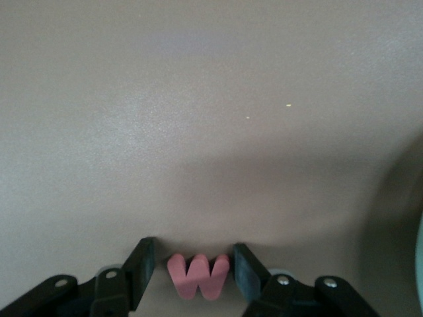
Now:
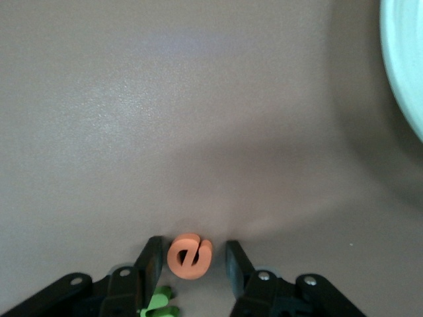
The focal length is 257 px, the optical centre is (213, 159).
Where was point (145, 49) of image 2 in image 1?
[188, 227]
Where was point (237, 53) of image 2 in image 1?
[275, 243]
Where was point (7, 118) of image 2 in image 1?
[51, 269]
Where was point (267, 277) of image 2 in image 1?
on the gripper
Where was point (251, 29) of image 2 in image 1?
[291, 223]
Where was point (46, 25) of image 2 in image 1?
[98, 192]
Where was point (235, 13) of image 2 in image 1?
[277, 207]
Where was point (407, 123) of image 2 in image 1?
out of view
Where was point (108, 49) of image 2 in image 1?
[153, 222]
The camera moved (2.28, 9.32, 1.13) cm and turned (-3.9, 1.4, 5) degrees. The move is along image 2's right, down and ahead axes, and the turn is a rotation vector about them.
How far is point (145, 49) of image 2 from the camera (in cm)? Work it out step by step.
Same point in image 1: (188, 227)
Lens distortion: small
Without the rotation = (188, 227) rotated by (3.9, -1.4, -5) degrees = (187, 211)
Disparity in y = 211 - 49 = 162 px
Pixels from centre = 211 - 159 = 52 px
Depth = (focal length * move down - pixels from centre * move ahead) / disparity = (257 * 9.32 - 52 * 1.13) / 162 = (2395.24 - 58.76) / 162 = 2336.48 / 162 = 14.4 cm
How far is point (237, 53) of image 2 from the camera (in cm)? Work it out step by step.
Same point in image 1: (275, 243)
Lens distortion: small
Without the rotation = (275, 243) rotated by (3.9, -1.4, -5) degrees = (273, 218)
Disparity in y = 218 - 53 = 165 px
Pixels from centre = 218 - 159 = 59 px
Depth = (focal length * move down - pixels from centre * move ahead) / disparity = (257 * 9.32 - 59 * 1.13) / 165 = (2395.24 - 66.67) / 165 = 2328.57 / 165 = 14.1 cm
